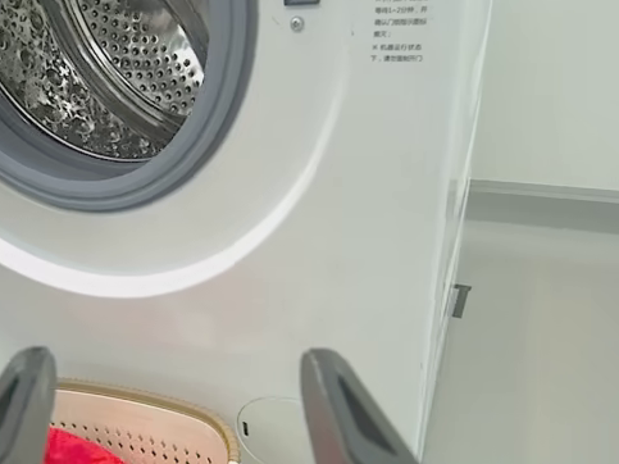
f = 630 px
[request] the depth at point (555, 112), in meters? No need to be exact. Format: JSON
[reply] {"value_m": 1.03}
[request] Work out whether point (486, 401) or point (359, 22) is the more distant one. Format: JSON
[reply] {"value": "point (486, 401)"}
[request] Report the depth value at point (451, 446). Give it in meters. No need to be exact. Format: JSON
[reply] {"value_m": 0.72}
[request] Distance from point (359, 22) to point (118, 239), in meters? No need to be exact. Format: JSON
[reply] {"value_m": 0.27}
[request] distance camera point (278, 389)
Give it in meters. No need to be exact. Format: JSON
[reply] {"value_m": 0.56}
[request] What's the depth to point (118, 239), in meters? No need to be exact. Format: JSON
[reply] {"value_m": 0.55}
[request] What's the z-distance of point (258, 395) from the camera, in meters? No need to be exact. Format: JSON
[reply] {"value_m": 0.57}
